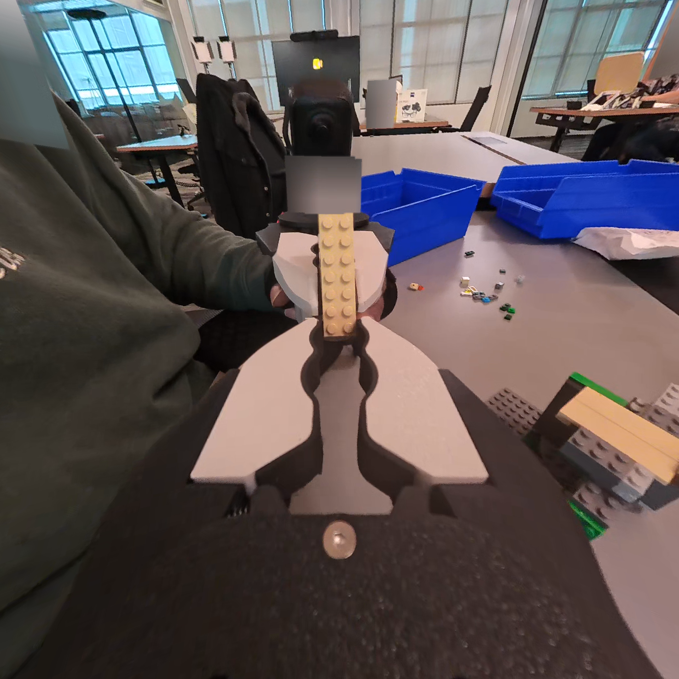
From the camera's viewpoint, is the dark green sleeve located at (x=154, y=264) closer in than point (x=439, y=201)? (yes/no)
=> Yes
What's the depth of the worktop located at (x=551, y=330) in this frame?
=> 0.352 m
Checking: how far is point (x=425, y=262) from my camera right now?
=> 0.510 m
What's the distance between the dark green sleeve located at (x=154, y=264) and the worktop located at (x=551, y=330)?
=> 0.496 m
